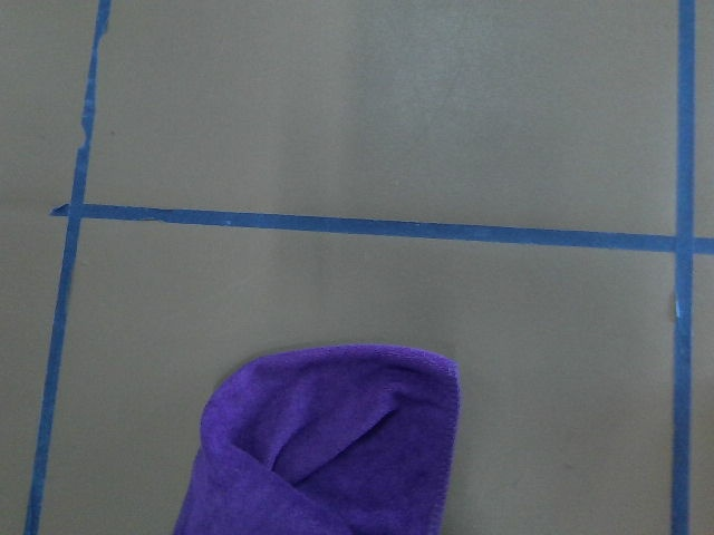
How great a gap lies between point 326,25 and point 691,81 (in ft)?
0.785

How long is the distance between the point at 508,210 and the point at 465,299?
0.207ft

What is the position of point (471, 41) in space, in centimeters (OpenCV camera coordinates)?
(7.5, -14.9, 34.3)

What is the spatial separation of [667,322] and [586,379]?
60 mm

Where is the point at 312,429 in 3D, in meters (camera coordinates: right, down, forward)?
(-0.029, 0.103, 0.325)

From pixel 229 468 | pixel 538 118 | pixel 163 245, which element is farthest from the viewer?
pixel 163 245

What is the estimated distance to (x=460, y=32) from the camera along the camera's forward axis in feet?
1.129

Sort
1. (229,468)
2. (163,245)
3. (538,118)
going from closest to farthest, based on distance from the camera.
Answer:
(229,468), (538,118), (163,245)

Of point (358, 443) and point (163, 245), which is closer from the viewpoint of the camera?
point (358, 443)

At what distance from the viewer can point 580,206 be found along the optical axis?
1.062 ft

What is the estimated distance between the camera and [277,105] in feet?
1.163

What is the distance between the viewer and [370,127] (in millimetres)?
345

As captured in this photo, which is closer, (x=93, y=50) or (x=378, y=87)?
(x=378, y=87)

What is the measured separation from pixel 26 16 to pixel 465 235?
1.197ft

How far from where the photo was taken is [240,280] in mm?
346

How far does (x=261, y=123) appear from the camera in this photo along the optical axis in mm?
355

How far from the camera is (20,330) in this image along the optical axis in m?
0.361

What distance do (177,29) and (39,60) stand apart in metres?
0.109

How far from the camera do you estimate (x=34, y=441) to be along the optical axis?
0.351 meters

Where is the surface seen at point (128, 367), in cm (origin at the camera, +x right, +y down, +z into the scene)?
(-15.5, 6.9, 34.9)

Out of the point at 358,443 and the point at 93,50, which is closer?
the point at 358,443

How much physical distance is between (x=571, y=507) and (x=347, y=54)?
0.322m

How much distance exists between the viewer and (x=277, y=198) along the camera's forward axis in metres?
0.348
